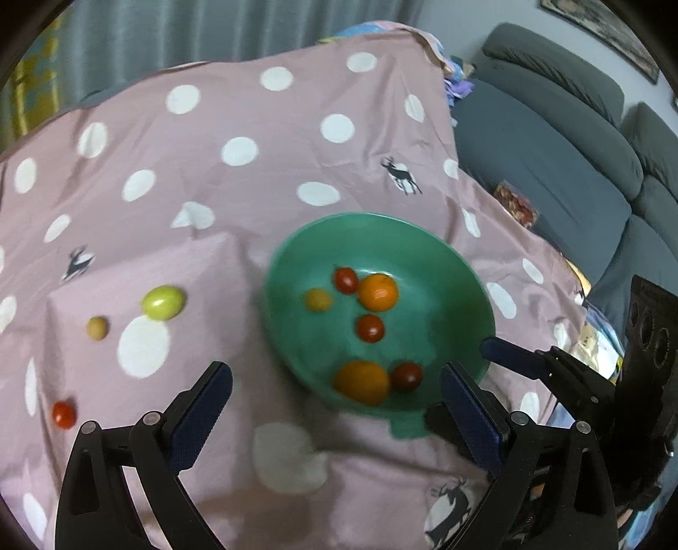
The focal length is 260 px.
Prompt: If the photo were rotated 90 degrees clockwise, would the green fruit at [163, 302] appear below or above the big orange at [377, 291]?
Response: Above

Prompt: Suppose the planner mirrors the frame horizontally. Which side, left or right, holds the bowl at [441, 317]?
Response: Left

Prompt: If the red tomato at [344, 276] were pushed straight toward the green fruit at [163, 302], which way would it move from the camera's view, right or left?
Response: Left

